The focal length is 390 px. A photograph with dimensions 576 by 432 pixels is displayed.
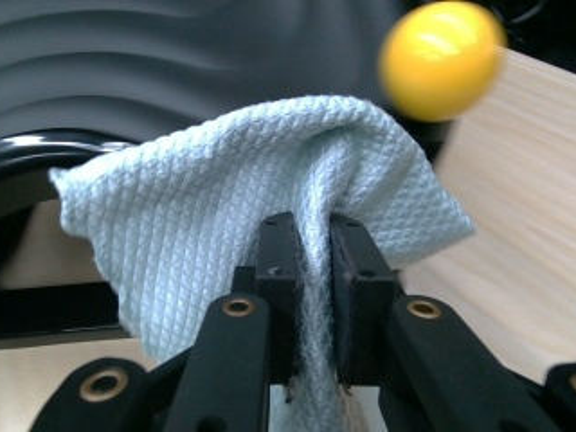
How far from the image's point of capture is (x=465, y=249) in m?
0.228

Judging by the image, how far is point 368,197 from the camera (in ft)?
0.332

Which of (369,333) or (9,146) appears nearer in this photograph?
(369,333)

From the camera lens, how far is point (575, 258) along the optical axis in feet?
0.731

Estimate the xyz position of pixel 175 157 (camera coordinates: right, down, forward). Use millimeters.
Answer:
(-25, -13, 86)

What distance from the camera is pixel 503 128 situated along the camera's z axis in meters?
0.298

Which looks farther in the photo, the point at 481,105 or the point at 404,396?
the point at 481,105

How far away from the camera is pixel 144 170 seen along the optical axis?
8.5 cm

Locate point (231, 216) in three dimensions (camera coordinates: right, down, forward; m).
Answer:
(-0.014, 0.000, 0.098)

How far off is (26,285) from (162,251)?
0.583ft

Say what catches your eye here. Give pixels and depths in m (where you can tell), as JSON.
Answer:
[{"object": "yellow ball", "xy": [440, 60]}, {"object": "pale blue cloth", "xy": [249, 216], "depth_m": 0.100}]

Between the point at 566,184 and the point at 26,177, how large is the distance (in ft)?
0.975

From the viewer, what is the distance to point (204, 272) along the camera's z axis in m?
0.097

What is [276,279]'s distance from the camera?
73 mm

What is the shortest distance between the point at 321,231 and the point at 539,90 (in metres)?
0.324

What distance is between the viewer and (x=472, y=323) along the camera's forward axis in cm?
20.0

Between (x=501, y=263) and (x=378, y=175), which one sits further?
(x=501, y=263)

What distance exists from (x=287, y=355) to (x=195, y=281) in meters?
0.033
